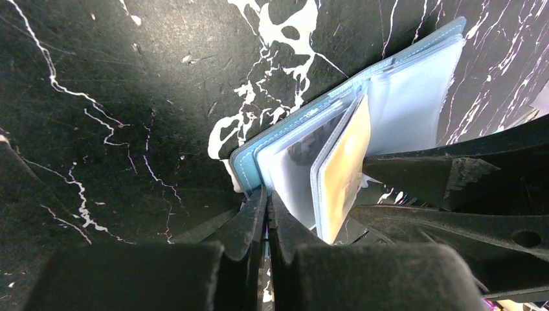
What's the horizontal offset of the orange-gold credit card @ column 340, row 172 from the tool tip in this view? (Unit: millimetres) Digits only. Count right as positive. +42
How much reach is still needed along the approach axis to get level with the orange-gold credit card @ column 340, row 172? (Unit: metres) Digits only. 0.012
